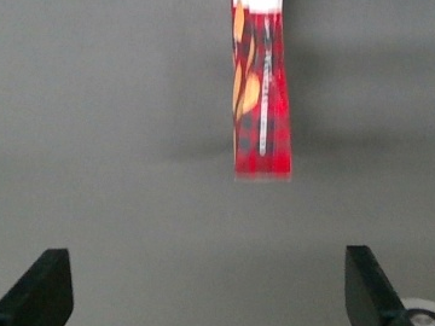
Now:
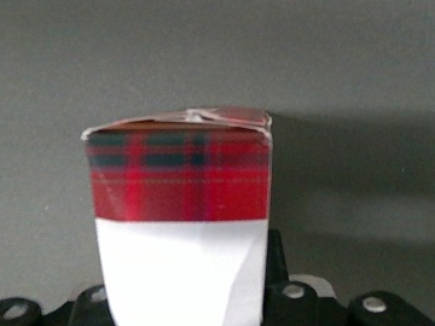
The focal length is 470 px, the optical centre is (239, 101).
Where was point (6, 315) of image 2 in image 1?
on the gripper
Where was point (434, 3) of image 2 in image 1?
out of view
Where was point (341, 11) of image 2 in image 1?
out of view
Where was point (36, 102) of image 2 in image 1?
out of view
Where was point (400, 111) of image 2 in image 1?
out of view
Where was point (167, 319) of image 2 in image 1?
out of view
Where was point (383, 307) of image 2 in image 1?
on the gripper
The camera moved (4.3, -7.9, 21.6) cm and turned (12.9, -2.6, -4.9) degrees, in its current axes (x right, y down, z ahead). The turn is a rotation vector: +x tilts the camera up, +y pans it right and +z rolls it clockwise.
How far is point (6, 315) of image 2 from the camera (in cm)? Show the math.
Same point in image 1: it moves with the camera, so can't triangulate
Depth by eye ≈ 10.6 cm
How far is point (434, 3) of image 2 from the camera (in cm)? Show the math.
Same point in image 1: out of view, so can't triangulate
Depth by eye ≈ 18.8 cm
